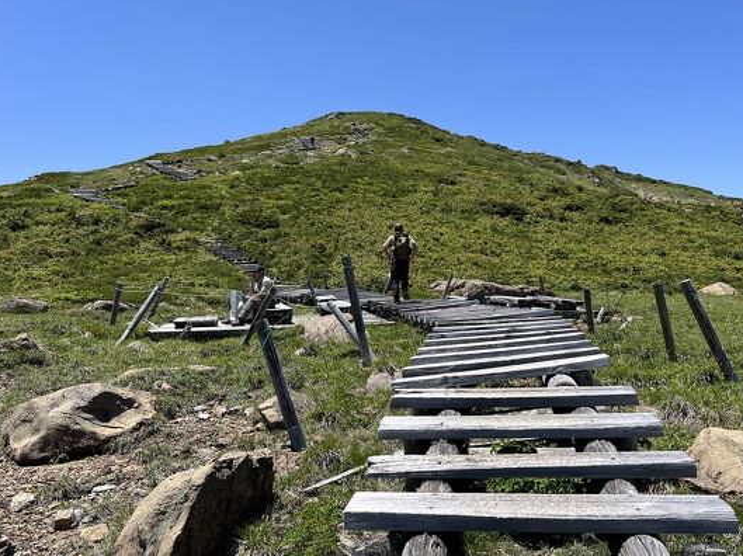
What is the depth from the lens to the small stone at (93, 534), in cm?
616.0
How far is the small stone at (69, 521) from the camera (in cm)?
636.7
